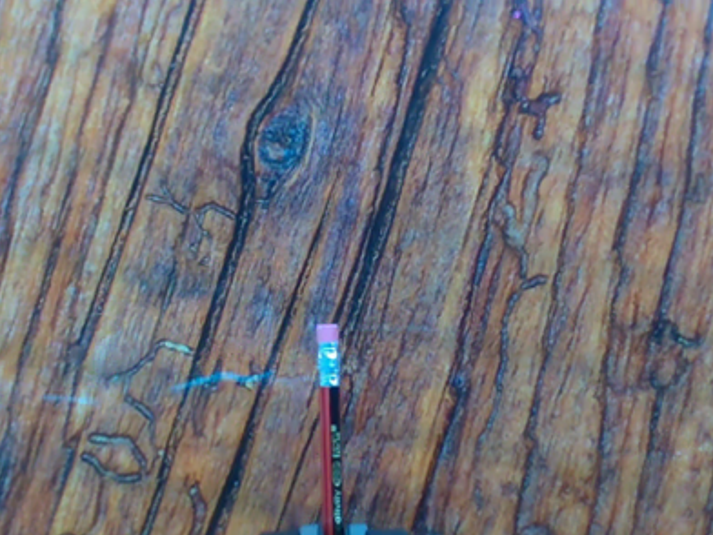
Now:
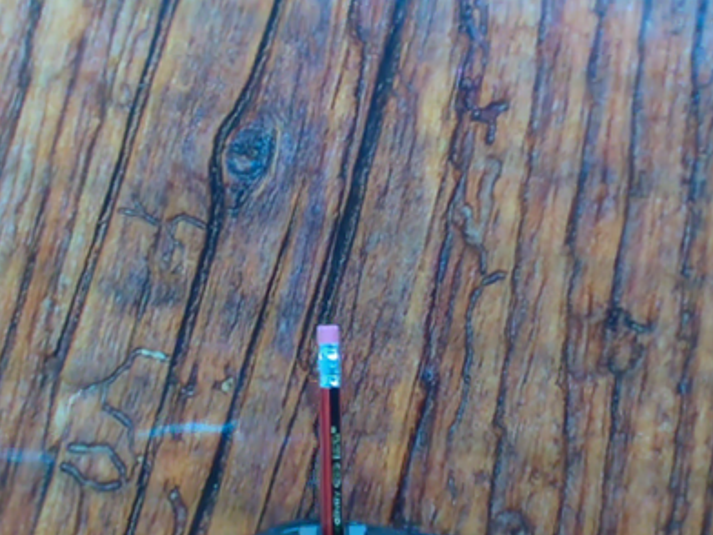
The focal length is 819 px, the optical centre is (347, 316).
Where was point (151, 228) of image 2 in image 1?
[179, 216]
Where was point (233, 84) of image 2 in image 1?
[269, 67]
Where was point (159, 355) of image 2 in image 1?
[183, 348]
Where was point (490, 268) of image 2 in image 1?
[530, 272]
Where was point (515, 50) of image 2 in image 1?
[571, 37]
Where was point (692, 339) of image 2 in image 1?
out of view
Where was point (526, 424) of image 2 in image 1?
[559, 437]
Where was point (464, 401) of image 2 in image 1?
[496, 410]
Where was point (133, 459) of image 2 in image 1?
[154, 452]
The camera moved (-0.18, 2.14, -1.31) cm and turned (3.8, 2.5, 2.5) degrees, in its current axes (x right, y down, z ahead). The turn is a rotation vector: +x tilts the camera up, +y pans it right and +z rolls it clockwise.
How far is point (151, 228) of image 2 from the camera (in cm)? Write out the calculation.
Same point in image 1: (179, 216)
Lens distortion: small
With the camera's turn undone = (179, 216) rotated by (-3.8, -2.5, -2.5) degrees = (139, 278)
Parallax in y = 278 - 228 = 50 px
Pixels from centre = 278 - 316 = -38 px
Depth = (focal length × move down - pixels from centre × move ahead) / parallax = (819 × 2.14 - (-38) × (-1.31)) / 50 = (1752.66 - 49.78) / 50 = 1702.88 / 50 = 34.1 cm
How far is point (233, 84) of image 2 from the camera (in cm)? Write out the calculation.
Same point in image 1: (269, 67)
Lens distortion: small
With the camera's turn undone = (269, 67) rotated by (-3.8, -2.5, -2.5) degrees = (225, 128)
Parallax in y = 128 - 84 = 44 px
Pixels from centre = 128 - 316 = -188 px
Depth = (focal length × move down - pixels from centre × move ahead) / parallax = (819 × 2.14 - (-188) × (-1.31)) / 44 = (1752.66 - 246.28) / 44 = 1506.38 / 44 = 34.2 cm
